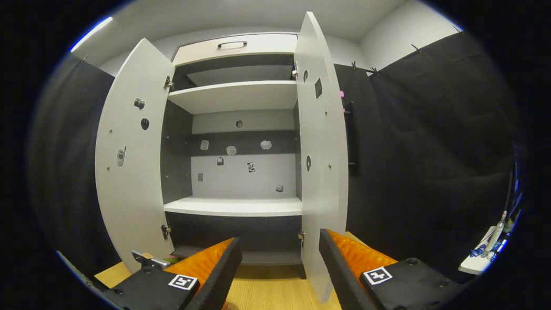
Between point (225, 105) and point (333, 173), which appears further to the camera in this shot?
point (225, 105)

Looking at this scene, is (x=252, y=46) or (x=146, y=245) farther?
(x=252, y=46)

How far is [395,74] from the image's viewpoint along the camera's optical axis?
2.644ft

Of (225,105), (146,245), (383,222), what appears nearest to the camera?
(146,245)

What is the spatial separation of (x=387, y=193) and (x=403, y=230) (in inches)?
12.49

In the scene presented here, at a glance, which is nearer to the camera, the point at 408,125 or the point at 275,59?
the point at 275,59

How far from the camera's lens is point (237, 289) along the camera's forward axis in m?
0.430

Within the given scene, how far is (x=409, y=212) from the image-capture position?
0.733 metres

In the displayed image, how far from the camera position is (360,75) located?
3.399 ft

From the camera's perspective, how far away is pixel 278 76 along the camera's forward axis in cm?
71.5

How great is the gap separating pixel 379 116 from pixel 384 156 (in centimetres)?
31.8

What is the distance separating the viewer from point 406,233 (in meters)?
0.715

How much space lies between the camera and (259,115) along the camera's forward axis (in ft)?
2.649

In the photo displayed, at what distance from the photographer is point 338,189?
23.5cm

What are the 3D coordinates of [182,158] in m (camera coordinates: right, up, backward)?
(-0.410, -0.015, -0.666)

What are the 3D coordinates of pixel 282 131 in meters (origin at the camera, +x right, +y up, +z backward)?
(0.035, 0.129, -0.810)

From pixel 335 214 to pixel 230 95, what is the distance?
1.857ft

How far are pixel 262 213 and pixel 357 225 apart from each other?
0.821 m

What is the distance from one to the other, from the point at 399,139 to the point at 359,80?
1.855ft

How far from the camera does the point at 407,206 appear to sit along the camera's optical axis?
2.494 ft

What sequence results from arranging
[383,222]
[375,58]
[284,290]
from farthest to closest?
[375,58], [383,222], [284,290]

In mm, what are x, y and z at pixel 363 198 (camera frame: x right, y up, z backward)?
(570, -311, -954)

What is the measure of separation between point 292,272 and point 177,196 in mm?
622
